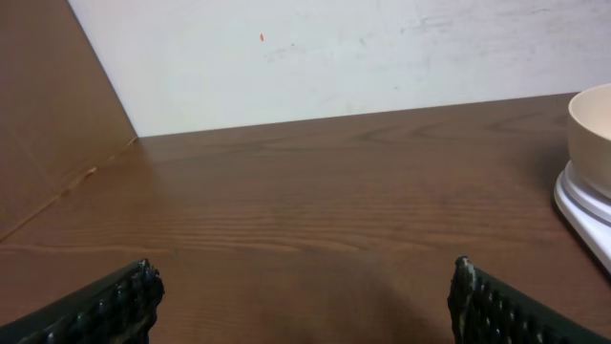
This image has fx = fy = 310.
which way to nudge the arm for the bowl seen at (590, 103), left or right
right
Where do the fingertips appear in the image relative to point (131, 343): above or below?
above
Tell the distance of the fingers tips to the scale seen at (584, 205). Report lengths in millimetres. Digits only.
296
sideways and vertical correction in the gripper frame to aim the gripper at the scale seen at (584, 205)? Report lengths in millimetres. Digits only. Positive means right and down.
241, 72
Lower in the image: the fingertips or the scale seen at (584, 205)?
the fingertips
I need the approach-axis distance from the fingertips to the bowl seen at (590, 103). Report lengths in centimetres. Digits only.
23.2
